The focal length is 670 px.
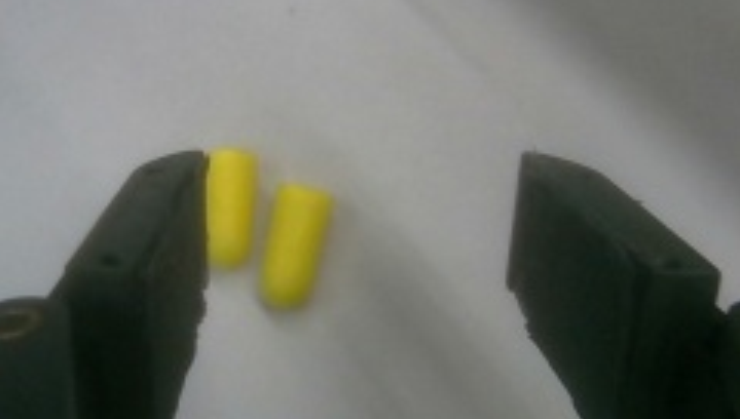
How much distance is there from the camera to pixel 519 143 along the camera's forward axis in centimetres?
15.8

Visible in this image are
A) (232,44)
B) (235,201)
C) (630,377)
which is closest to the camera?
(630,377)

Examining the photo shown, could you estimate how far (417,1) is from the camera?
0.167 metres

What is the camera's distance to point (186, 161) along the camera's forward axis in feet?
0.308

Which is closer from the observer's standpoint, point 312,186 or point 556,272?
point 556,272

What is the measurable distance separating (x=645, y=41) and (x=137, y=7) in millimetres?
126

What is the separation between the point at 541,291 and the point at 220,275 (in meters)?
0.074

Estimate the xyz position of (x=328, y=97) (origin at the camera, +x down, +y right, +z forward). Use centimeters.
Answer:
(-2.7, -1.0, 15.8)

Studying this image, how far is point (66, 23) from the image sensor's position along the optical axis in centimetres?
15.9

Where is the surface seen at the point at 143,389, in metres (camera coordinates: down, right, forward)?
(0.019, -0.024, 0.069)

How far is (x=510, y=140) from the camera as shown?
15.8 centimetres

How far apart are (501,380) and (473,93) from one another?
65mm

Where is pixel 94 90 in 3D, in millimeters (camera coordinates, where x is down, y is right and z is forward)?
(-29, -67, 155)

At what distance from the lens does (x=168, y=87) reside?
0.512ft

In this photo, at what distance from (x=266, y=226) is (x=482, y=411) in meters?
0.059

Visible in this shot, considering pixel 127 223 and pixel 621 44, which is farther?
pixel 621 44

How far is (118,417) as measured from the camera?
0.229 ft

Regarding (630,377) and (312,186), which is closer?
(630,377)

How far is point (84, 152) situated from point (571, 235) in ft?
0.369

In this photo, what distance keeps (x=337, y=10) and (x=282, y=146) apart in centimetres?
3.9

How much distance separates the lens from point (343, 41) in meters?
0.163

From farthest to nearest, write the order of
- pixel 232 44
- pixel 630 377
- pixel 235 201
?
pixel 232 44, pixel 235 201, pixel 630 377

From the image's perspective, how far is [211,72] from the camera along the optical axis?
0.158 metres
